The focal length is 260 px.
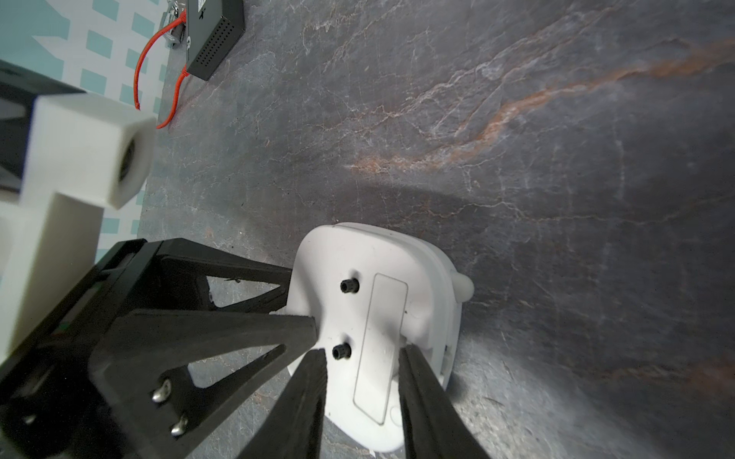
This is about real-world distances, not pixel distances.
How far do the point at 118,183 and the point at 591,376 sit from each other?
0.19 m

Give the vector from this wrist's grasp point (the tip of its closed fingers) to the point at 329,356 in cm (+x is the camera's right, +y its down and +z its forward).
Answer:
(-1.8, 1.4, 3.7)

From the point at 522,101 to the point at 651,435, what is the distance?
0.424 ft

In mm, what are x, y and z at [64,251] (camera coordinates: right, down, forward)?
(-113, 11, 98)

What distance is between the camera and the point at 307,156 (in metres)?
0.21

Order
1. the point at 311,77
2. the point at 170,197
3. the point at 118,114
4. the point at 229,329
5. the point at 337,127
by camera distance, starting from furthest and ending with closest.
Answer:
the point at 170,197
the point at 311,77
the point at 337,127
the point at 229,329
the point at 118,114

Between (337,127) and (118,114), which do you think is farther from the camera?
(337,127)

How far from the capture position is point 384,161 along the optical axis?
166mm

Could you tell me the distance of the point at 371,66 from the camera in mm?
179

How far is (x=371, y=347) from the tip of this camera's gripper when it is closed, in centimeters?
2.2

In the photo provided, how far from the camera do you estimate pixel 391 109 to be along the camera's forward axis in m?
0.17

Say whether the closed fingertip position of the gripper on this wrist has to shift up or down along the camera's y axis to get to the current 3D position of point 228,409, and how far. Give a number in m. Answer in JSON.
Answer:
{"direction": "down", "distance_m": 0.031}

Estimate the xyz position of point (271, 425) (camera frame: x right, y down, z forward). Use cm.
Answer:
(-2.2, 4.6, 6.2)

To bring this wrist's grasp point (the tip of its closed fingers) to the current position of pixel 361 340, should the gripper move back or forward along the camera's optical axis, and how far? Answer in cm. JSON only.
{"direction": "forward", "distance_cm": 2.5}

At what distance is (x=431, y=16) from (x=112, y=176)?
174 millimetres

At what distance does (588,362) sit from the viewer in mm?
100

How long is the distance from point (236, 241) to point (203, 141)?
0.16m

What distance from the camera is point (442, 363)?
109 millimetres

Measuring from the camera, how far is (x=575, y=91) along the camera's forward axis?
0.11 meters

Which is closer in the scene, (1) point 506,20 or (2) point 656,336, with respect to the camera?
(2) point 656,336

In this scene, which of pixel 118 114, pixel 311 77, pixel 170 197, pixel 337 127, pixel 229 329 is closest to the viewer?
pixel 118 114

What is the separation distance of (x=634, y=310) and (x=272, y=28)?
33.1 centimetres

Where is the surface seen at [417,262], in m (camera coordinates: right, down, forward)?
(0.023, 0.015, 0.105)

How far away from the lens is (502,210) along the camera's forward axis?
0.12 meters

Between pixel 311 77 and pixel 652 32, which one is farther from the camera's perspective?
pixel 311 77

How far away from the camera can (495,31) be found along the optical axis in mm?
131

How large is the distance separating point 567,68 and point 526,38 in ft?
0.08
